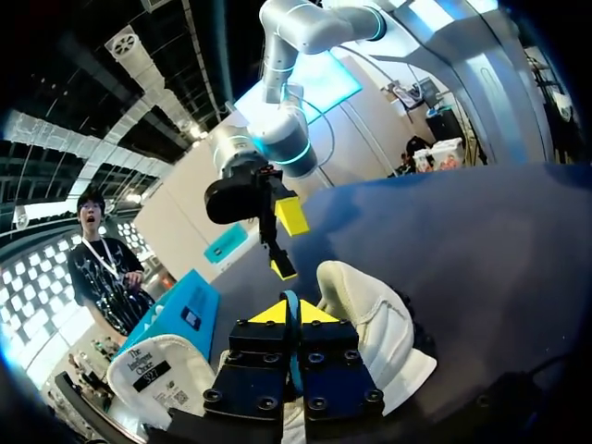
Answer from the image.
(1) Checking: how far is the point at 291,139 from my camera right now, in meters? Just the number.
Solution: 0.38
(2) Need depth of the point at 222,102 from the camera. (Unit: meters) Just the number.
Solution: 5.34
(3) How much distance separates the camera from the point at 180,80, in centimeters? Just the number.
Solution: 360
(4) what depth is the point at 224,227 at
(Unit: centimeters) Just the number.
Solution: 218
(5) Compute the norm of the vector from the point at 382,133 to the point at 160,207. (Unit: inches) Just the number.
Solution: 123
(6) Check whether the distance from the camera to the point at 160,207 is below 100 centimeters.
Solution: no
